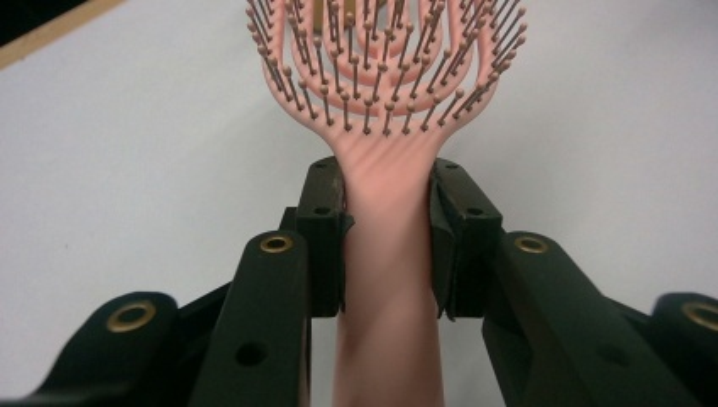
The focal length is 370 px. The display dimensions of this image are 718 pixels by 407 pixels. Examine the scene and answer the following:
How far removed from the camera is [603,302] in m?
0.06

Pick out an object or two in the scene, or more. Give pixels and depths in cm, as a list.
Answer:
- brush handle (390, 280): 9.3 cm

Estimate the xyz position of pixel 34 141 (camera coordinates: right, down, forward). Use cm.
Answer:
(-21.4, -4.1, 24.1)

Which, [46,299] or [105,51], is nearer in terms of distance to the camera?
[46,299]

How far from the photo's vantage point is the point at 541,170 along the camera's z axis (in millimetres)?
165

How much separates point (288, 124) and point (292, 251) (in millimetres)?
148

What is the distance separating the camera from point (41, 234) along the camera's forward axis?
0.641 ft

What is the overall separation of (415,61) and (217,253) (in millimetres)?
125

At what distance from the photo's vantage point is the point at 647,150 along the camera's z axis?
6.37 inches

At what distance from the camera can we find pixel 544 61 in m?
0.20

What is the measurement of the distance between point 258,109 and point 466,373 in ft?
0.58

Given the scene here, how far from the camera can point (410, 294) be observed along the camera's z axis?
93mm

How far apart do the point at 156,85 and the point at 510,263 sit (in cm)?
26.5

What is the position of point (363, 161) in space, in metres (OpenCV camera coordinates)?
(0.001, -0.011, 0.100)

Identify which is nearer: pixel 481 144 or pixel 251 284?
pixel 251 284

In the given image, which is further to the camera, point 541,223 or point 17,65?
point 17,65

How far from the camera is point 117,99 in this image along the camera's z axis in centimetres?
25.1

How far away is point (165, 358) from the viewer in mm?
56
